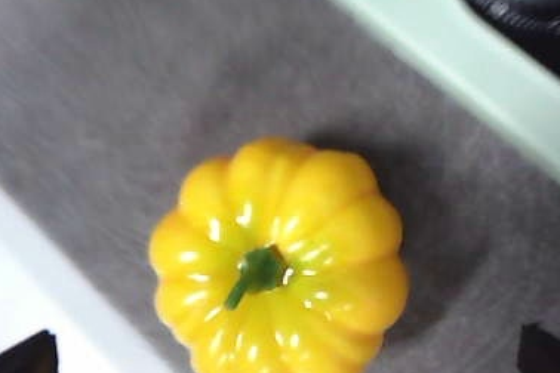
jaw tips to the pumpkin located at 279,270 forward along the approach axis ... 6.8 centimetres
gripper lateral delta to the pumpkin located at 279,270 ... 0.3 centimetres to the left
